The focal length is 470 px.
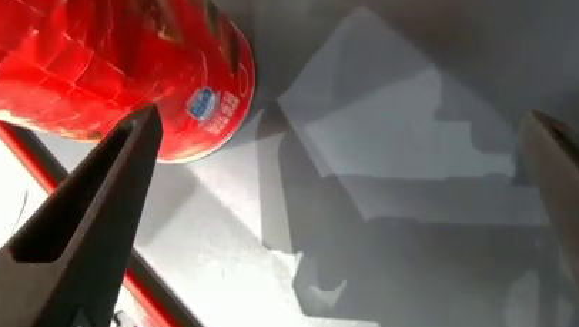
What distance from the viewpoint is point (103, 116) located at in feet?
0.419

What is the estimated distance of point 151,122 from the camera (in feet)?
0.379

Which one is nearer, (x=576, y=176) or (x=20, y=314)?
(x=20, y=314)

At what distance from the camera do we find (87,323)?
0.275ft

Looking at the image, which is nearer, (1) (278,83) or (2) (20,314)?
(2) (20,314)

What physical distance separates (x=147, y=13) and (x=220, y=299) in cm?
11.9

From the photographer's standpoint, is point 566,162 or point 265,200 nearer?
point 566,162

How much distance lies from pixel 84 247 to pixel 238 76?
0.107 meters

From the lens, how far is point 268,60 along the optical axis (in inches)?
7.75

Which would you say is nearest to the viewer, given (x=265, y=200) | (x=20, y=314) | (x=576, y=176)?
(x=20, y=314)

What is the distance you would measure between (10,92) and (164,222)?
0.359 feet

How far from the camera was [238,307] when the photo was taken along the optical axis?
0.627 feet

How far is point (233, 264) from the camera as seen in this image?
19.3 centimetres

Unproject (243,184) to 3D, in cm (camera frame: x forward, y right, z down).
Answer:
(19.5, -1.9, 0.8)

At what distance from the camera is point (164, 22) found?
0.127 meters

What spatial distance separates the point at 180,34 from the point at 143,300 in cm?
11.6

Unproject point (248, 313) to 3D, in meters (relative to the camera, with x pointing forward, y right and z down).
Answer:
(0.190, -0.016, 0.059)

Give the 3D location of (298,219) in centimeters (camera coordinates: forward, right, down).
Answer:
(18.8, 0.4, 2.2)

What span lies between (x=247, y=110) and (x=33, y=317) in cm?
13.3

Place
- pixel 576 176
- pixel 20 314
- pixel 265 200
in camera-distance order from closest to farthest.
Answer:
1. pixel 20 314
2. pixel 576 176
3. pixel 265 200

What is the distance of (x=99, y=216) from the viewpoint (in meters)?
0.087

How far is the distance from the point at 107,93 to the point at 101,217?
1.76 inches

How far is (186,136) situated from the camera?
0.550ft
